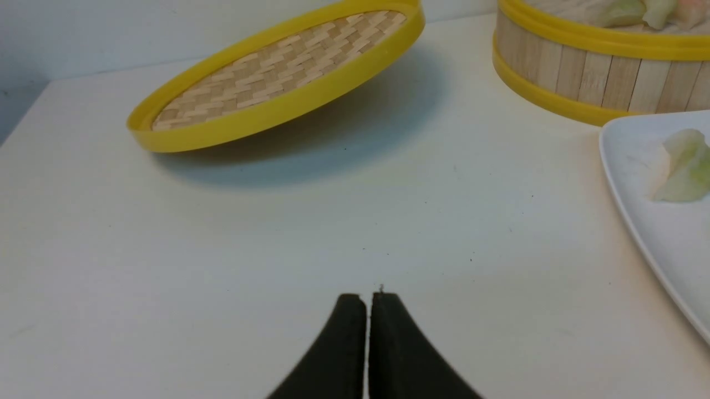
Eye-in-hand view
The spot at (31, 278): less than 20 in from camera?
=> Yes
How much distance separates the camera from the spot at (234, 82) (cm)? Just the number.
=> 46.4
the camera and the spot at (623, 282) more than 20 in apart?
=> No
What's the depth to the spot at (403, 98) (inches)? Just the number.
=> 17.2
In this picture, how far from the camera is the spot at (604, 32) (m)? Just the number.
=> 0.337
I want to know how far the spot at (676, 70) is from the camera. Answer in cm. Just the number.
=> 32.8
